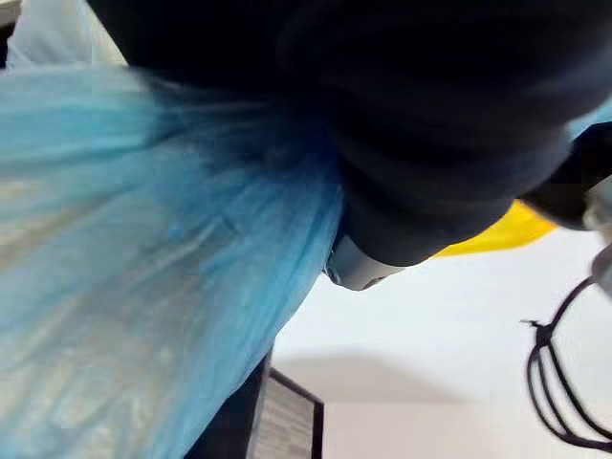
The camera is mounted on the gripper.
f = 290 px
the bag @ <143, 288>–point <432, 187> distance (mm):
67
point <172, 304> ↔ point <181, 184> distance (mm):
28
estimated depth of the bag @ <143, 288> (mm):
65
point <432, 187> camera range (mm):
60
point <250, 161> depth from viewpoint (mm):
76
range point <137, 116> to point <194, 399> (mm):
68
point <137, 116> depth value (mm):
67
